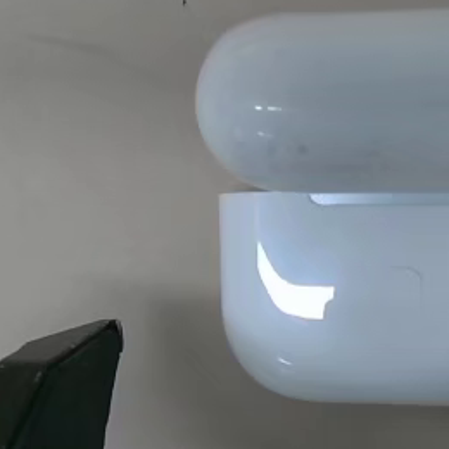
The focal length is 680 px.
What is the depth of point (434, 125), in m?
0.07
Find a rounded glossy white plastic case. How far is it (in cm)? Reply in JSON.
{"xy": [413, 271], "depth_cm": 8.5}
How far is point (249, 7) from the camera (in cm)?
9.8
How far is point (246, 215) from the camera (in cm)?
9.0
